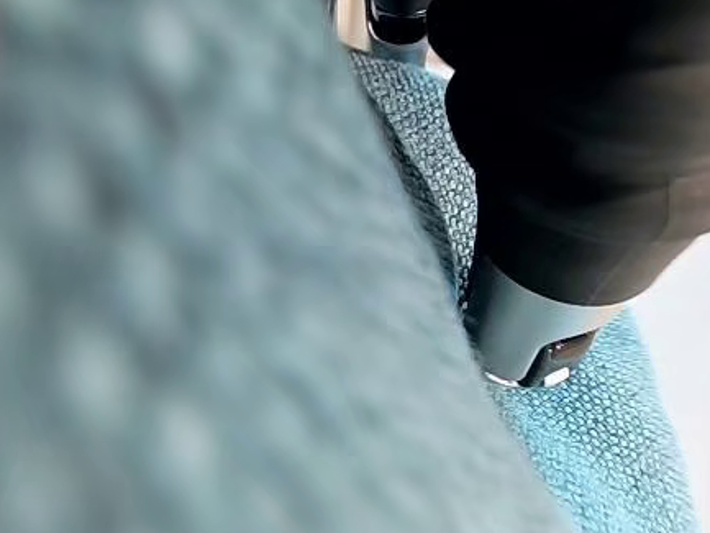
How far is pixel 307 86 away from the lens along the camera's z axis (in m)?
0.067

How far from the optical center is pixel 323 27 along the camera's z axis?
72mm

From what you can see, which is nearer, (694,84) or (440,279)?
(694,84)

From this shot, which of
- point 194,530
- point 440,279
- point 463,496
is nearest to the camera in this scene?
point 194,530

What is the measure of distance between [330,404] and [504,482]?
4.1 cm

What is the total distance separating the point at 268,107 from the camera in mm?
63

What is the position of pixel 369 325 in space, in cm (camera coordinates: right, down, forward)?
(0.2, 0.8, 6.8)

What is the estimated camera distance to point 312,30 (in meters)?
0.069

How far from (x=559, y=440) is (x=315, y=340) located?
0.068 meters

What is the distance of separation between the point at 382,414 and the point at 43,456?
0.119ft

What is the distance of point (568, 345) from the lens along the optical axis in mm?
87

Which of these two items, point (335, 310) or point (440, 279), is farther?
point (440, 279)

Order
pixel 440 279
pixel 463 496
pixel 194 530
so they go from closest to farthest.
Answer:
pixel 194 530, pixel 463 496, pixel 440 279

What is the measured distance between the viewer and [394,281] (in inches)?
2.97

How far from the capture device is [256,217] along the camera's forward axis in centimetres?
5.8

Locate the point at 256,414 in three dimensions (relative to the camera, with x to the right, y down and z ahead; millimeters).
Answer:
(-10, 14, 51)

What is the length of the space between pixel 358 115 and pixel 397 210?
1.7cm

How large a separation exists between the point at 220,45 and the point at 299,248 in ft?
0.082

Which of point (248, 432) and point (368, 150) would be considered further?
point (368, 150)

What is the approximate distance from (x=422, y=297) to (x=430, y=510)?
30 mm

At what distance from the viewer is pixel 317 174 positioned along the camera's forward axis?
6.8 centimetres

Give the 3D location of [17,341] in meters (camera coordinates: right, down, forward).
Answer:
(-0.027, 0.006, 0.041)

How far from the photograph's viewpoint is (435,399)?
76 mm
